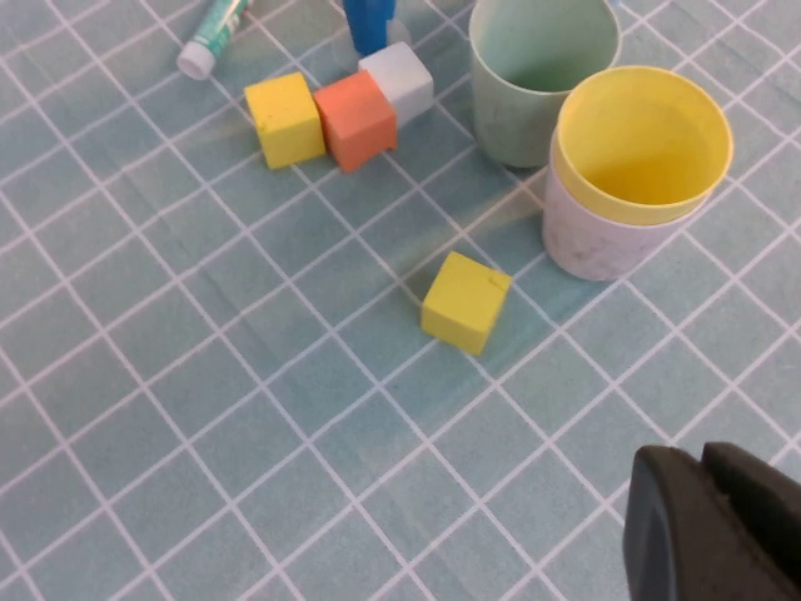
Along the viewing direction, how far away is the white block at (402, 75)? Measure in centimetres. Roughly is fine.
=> 44 cm
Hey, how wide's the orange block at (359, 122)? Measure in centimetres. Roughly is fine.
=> 4 cm
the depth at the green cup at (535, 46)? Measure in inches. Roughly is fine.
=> 17 in
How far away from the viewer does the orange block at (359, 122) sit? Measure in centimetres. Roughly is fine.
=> 42 cm
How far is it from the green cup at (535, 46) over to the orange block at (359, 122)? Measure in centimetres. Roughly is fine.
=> 11 cm
